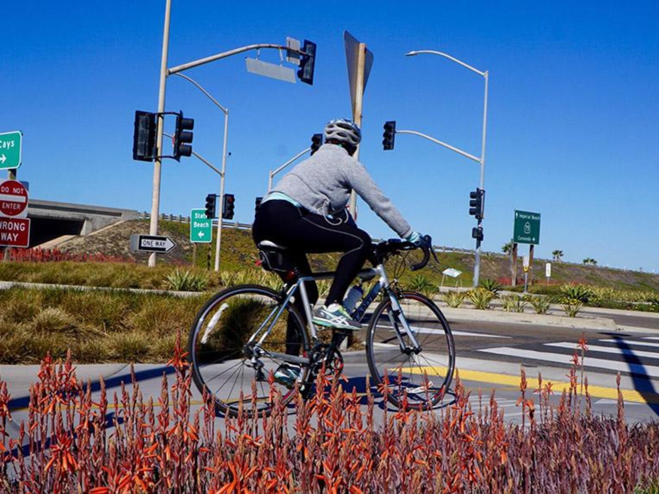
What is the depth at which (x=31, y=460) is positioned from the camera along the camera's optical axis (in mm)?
2436

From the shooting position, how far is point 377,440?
3.27 meters

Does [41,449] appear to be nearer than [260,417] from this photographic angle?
Yes

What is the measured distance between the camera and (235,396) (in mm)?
5149

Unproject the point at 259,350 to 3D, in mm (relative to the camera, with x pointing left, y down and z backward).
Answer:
(440, 653, -4854)

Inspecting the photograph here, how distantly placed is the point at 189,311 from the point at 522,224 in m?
37.9

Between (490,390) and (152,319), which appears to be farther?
(152,319)

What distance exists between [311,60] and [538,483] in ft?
61.6

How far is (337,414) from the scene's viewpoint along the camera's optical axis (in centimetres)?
231

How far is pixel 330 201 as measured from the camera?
502 cm

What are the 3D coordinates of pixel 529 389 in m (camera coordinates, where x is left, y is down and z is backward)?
(-1.76, 1.26, -6.83)

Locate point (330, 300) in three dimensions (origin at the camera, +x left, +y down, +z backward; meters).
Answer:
(0.00, 0.34, -4.97)

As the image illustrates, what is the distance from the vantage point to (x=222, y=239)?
75.4 m

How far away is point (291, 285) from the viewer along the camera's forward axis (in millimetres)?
5009

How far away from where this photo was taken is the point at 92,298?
27.5ft

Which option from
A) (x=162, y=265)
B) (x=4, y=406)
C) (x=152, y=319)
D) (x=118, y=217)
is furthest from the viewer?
(x=118, y=217)

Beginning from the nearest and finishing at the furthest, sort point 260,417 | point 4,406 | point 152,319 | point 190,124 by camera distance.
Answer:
point 4,406, point 260,417, point 152,319, point 190,124

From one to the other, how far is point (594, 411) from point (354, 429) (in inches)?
146

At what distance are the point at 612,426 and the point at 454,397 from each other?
218cm

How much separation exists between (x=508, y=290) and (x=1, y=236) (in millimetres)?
29575

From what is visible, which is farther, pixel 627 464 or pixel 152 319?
pixel 152 319

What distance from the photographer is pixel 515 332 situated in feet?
47.0

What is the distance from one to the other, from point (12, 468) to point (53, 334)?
3675 millimetres
